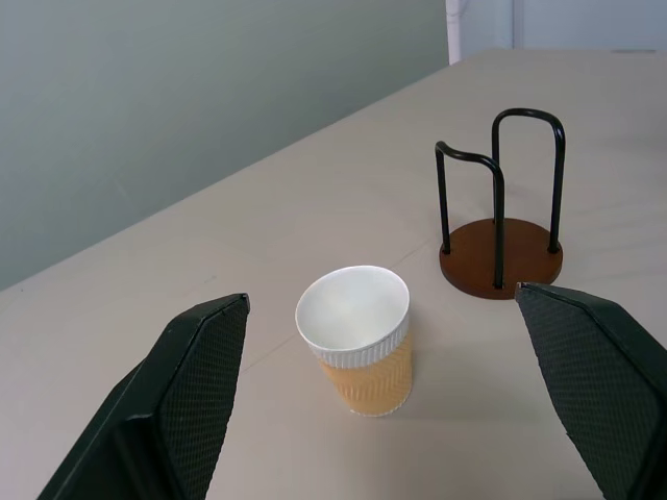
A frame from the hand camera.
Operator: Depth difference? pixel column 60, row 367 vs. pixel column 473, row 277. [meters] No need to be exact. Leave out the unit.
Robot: 0.06
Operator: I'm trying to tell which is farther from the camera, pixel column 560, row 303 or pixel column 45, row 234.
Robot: pixel column 45, row 234
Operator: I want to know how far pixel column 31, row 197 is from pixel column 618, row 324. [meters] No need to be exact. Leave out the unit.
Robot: 0.72
